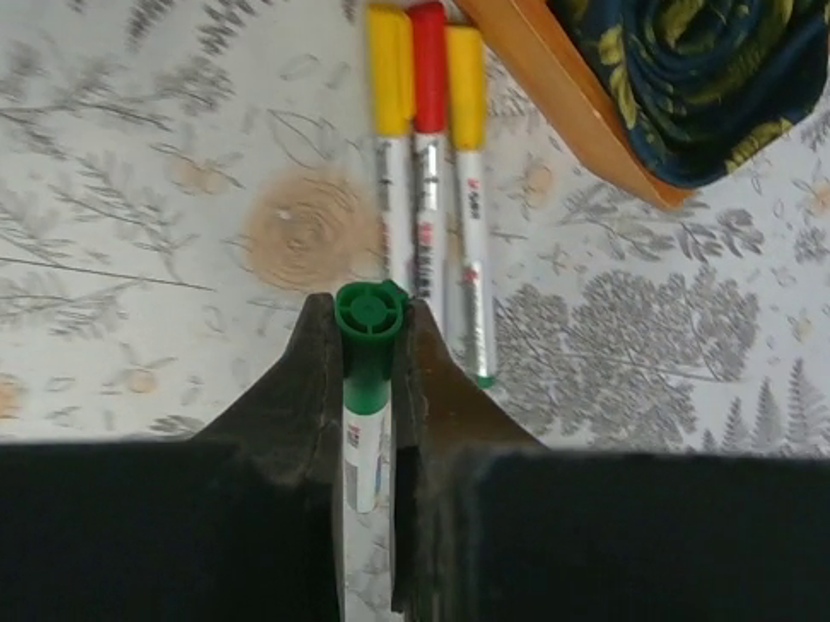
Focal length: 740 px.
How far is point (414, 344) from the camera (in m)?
0.113
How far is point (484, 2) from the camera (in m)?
0.216
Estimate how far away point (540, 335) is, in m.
0.305
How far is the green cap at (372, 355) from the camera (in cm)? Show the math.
Actual size ≈ 2.3 cm
Opposite edges: (372, 284), (372, 412)
Apparent size = 412 - 284 = 128 px
Depth = focal length × actual size / apparent size = 740 × 2.3 / 128 = 13.3 cm
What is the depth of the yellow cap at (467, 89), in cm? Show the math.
Actual size ≈ 4.0 cm
Opposite edges: (465, 27), (470, 148)
Apparent size = √((470 - 465)² + (148 - 27)²) = 121 px
Depth = focal length × actual size / apparent size = 740 × 4.0 / 121 = 24.5 cm
